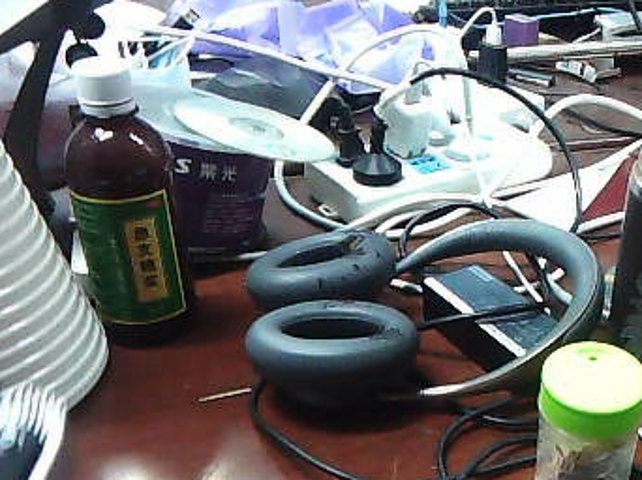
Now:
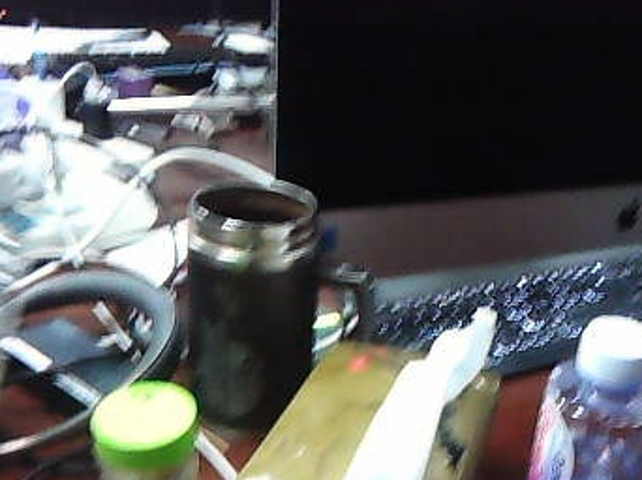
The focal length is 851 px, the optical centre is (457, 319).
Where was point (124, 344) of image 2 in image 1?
[537, 295]
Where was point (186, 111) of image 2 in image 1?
[570, 57]
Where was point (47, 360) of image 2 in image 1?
[467, 307]
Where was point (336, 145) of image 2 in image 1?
out of view
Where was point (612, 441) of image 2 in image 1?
out of view
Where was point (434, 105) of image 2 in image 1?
out of view
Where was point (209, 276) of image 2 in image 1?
out of view
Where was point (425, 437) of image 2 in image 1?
out of view
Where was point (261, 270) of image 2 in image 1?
out of view
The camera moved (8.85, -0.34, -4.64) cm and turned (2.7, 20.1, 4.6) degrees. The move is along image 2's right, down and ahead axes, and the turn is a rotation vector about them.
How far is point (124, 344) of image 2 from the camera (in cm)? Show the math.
Same point in image 1: (537, 295)
Lens distortion: small
Corrected for the turn = (537, 295) rotated by (-2.7, -20.1, -4.6) degrees = (233, 341)
Disparity in x = 233 − 124 = 109 px
Pixels from centre = 233 − 457 = -224 px
Depth = (focal length × move right − pixels from centre × move ahead) ÷ disparity = (851 × 8.85 − (-224) × (-4.64)) ÷ 109 = (7531.35 − 1039.36) ÷ 109 = 6491.99 ÷ 109 = 59.6 cm
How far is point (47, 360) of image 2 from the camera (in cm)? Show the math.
Same point in image 1: (467, 307)
Lens distortion: small
Corrected for the turn = (467, 307) rotated by (-2.7, -20.1, -4.6) degrees = (158, 360)
Disparity in x = 158 − 47 = 111 px
Pixels from centre = 158 − 457 = -299 px
Depth = (focal length × move right − pixels from centre × move ahead) ÷ disparity = (851 × 8.85 − (-299) × (-4.64)) ÷ 111 = (7531.35 − 1387.36) ÷ 111 = 6143.99 ÷ 111 = 55.4 cm
